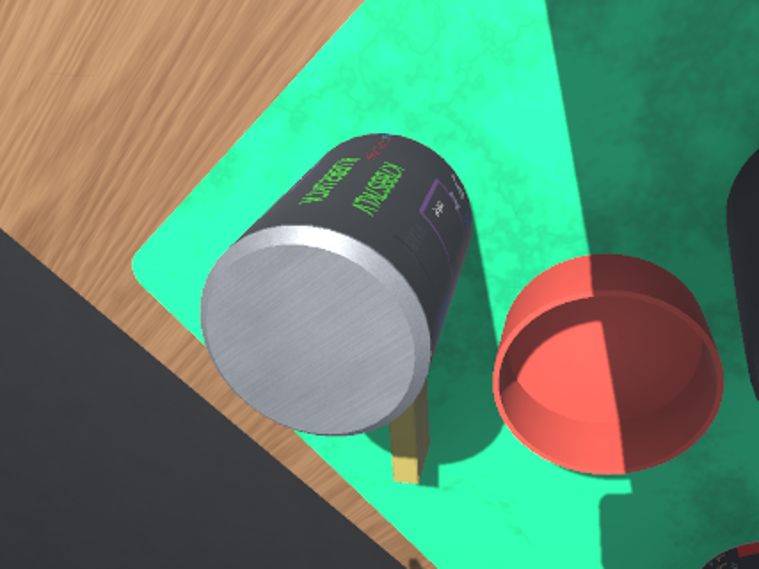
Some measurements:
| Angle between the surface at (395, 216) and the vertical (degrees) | 0° |
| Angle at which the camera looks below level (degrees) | 61° |
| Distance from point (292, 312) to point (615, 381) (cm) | 17.0 centimetres |
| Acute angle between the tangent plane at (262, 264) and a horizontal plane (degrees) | 0° |
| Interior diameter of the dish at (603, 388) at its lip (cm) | 8.1 centimetres |
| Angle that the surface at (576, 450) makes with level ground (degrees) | 89° |
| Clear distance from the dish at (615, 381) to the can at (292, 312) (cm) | 2.8 centimetres |
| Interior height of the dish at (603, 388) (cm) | 3.2 centimetres |
